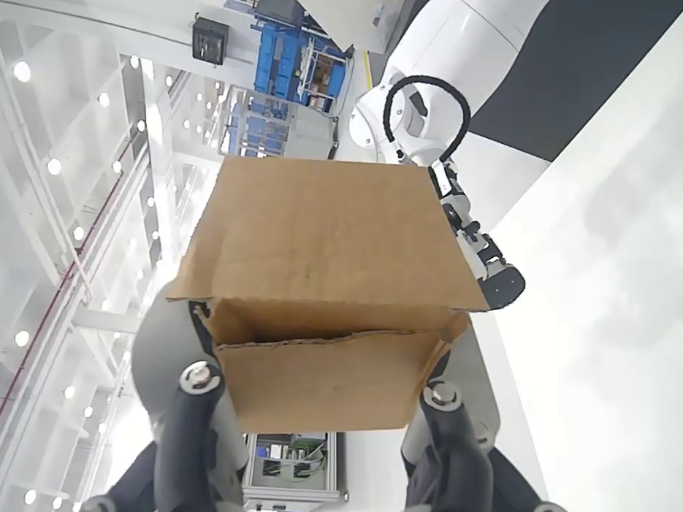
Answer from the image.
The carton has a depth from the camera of 9.7 cm.
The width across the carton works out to 8.4 cm.
